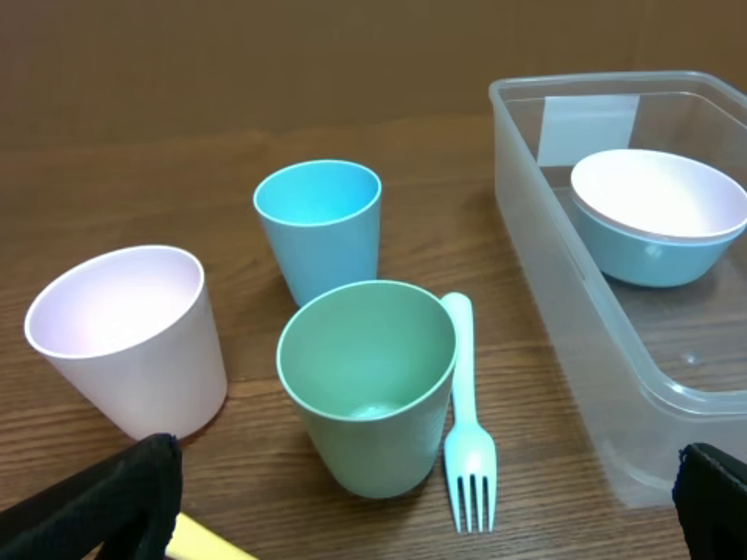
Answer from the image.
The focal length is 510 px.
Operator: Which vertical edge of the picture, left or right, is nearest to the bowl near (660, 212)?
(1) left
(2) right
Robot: (2) right
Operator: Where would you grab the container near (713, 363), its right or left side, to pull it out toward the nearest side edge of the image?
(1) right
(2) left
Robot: (1) right
